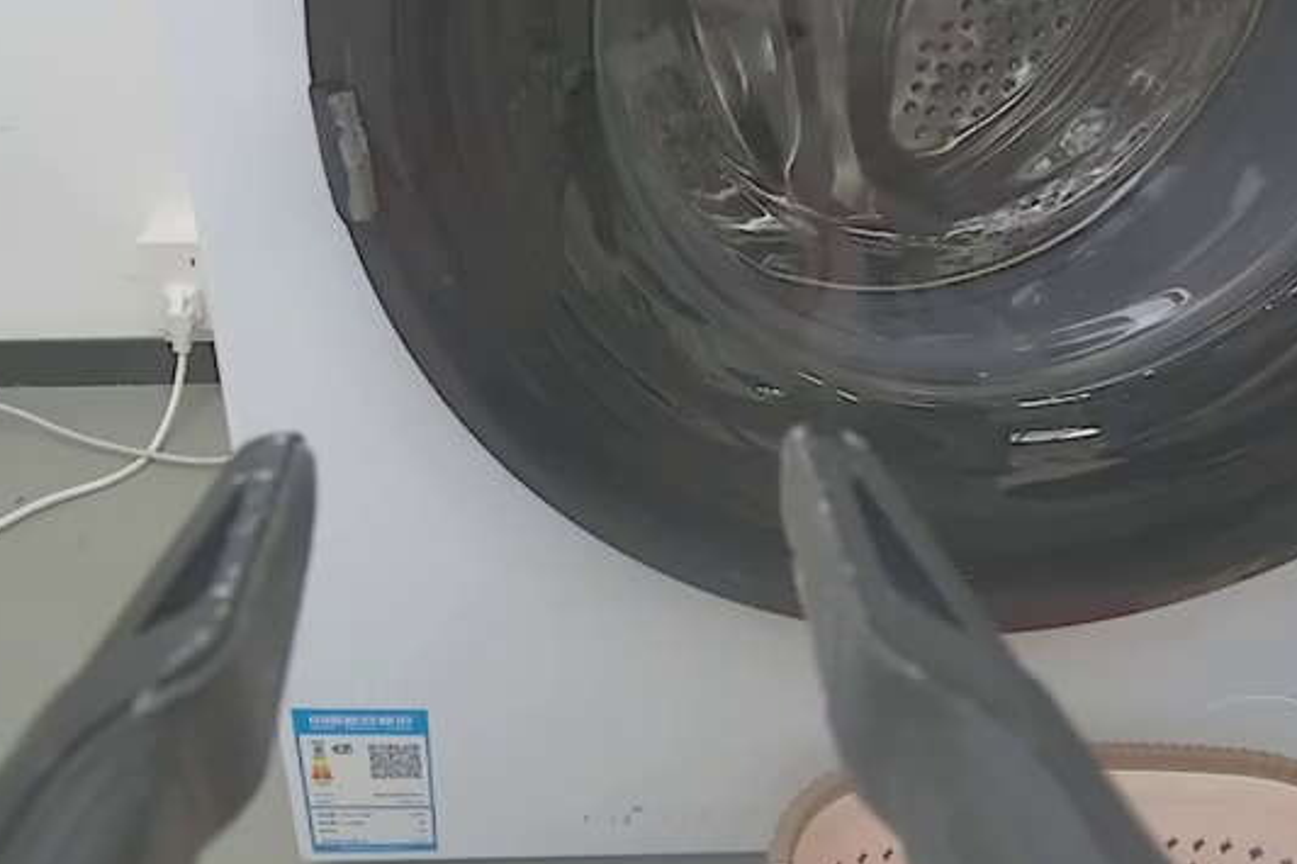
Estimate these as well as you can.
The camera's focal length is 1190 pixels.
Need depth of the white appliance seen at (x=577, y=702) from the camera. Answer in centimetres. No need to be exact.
61 cm.
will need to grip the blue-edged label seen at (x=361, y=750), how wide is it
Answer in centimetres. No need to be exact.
7 cm or so.
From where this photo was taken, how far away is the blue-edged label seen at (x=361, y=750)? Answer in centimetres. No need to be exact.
Its depth is about 62 cm.
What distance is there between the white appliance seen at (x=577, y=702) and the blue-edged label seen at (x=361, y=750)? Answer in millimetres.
Estimated: 119 mm.
